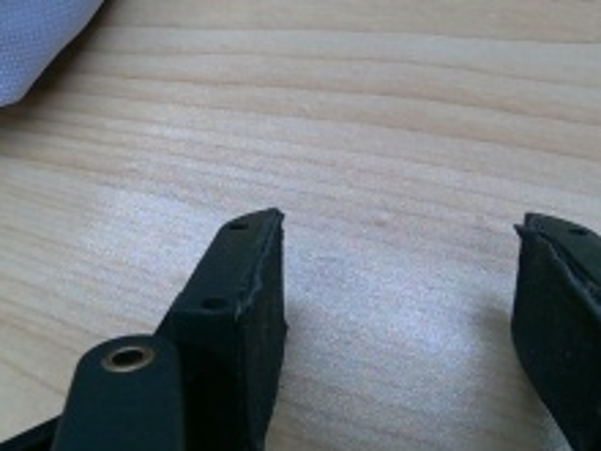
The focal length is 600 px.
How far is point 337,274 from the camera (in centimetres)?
11.5

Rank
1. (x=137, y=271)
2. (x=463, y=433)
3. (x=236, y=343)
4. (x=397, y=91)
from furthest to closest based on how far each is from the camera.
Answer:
(x=397, y=91) > (x=137, y=271) > (x=463, y=433) > (x=236, y=343)

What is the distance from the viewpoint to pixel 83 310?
115 millimetres

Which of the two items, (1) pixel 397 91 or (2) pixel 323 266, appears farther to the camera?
(1) pixel 397 91

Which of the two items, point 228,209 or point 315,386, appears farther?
point 228,209

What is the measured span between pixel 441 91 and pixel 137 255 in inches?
3.02

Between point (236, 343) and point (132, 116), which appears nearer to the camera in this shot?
point (236, 343)

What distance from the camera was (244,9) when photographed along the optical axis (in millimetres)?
156

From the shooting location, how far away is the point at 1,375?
0.109 m

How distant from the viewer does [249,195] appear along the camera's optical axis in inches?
4.95

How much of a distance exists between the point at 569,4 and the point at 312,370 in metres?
0.117

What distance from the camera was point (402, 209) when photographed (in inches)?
4.77

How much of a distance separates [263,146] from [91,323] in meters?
0.051

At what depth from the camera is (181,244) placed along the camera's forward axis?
12.0 cm

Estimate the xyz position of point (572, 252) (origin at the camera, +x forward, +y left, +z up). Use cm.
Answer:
(7.7, -3.6, -0.4)

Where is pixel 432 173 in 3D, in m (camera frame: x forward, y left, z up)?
(0.125, -0.028, 0.011)

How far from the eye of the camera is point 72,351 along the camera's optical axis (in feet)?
0.362

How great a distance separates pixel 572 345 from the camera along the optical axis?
73 mm

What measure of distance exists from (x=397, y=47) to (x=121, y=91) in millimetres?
67

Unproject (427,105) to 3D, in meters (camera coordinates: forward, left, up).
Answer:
(0.135, -0.029, 0.028)

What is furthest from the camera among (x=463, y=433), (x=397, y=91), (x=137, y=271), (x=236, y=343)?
(x=397, y=91)

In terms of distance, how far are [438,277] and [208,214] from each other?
0.048m

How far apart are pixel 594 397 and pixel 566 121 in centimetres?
8.0
